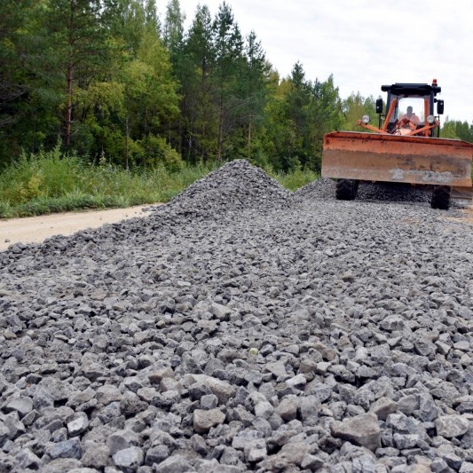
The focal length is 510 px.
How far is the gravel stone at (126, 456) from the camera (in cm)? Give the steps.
Opposite edges: (112, 457), (143, 457)
True size ≈ 11.1 cm
Apparent size = 143 − 112 = 31 px
Distance = focal length × true size ÷ apparent size = 510 × 11.1 ÷ 31 = 182.6 cm
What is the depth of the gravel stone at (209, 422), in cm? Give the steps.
Opposite edges: (192, 418), (225, 418)
True size ≈ 13.2 cm
Apparent size = 225 − 192 = 33 px
Distance = focal length × true size ÷ apparent size = 510 × 13.2 ÷ 33 = 204.0 cm
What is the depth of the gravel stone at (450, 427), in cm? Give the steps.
Opposite edges: (435, 426), (468, 426)
True size ≈ 14.0 cm
Apparent size = 468 − 435 = 33 px
Distance = focal length × true size ÷ apparent size = 510 × 14.0 ÷ 33 = 216.4 cm
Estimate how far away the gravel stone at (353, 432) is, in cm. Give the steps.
Opposite edges: (330, 425), (381, 443)
True size ≈ 21.3 cm
Apparent size = √((381 − 330)² + (443 − 425)²) = 54 px
Distance = focal length × true size ÷ apparent size = 510 × 21.3 ÷ 54 = 201.2 cm
